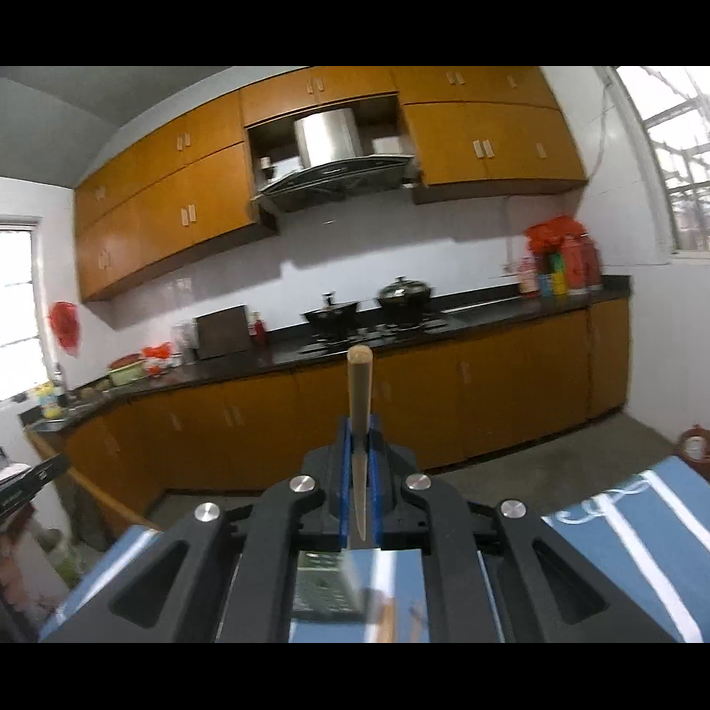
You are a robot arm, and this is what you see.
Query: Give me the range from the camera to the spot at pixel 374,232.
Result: 1.81 m
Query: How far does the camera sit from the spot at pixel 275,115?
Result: 1.32 m
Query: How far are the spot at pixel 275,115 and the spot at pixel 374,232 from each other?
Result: 0.97 m
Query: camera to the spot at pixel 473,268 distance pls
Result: 1.82 m
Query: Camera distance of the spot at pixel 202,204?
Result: 1.46 m
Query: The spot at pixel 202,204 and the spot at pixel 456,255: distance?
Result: 1.58 m
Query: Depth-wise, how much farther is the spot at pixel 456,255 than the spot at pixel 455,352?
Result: 0.44 m
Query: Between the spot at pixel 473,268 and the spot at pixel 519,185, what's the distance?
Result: 0.63 m
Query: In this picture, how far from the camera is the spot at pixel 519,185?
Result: 1.48 m
